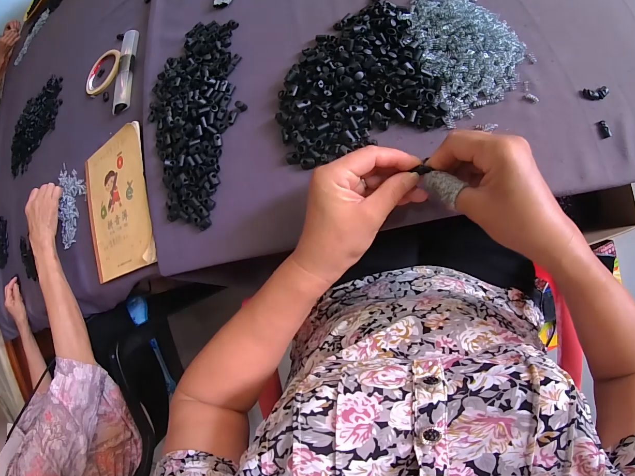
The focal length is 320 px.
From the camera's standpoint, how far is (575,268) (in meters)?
0.18

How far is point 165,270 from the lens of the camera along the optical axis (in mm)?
369

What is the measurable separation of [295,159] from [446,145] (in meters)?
0.15

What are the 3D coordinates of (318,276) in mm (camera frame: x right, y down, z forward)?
(0, 31, 255)

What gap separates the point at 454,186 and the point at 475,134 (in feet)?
0.14

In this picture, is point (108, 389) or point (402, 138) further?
point (108, 389)

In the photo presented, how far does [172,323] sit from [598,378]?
32.56 inches

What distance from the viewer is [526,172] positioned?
0.588 ft

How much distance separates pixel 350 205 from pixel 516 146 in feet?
0.43

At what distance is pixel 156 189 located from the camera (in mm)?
369

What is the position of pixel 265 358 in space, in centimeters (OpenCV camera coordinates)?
(-5.1, 11.2, 28.1)

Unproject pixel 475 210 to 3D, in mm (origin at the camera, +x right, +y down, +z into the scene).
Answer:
(114, -22, 212)

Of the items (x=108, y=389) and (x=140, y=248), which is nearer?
(x=140, y=248)

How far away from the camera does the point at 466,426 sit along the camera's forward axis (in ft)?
0.51

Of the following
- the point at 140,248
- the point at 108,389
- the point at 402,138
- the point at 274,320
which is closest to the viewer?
the point at 274,320

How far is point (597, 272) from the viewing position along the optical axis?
0.18 meters

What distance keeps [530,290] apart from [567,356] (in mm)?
106

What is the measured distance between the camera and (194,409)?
0.850 feet

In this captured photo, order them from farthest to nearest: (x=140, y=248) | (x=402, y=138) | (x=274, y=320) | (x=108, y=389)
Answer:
(x=108, y=389)
(x=140, y=248)
(x=402, y=138)
(x=274, y=320)

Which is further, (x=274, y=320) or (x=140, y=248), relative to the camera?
(x=140, y=248)

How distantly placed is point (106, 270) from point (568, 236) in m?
0.56

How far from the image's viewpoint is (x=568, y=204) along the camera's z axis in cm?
71.0

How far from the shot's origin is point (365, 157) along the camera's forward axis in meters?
0.24
